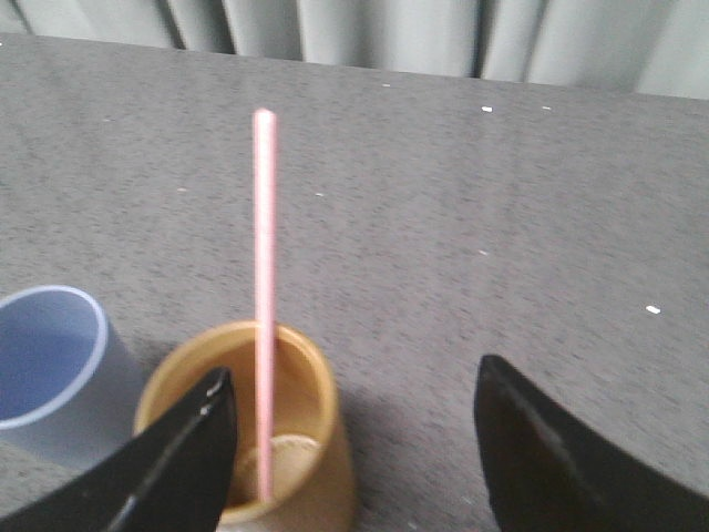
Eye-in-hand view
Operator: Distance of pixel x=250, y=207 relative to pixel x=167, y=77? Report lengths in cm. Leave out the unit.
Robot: 23.7
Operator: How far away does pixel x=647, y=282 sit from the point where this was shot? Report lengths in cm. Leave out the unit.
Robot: 39.8
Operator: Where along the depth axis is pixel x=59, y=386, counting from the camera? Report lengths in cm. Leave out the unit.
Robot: 33.2
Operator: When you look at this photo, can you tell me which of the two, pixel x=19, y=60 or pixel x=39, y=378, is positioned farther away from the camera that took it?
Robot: pixel x=19, y=60
